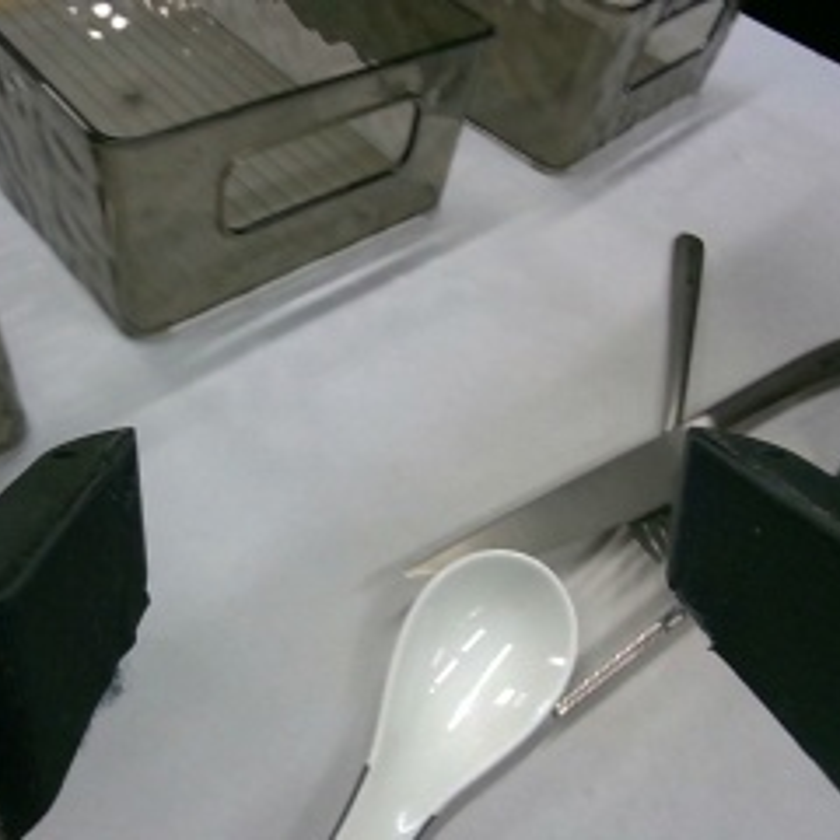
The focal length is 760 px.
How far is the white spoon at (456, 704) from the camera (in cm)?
19.2
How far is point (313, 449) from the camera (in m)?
0.241
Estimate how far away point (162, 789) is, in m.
0.176
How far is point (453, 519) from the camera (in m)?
0.232
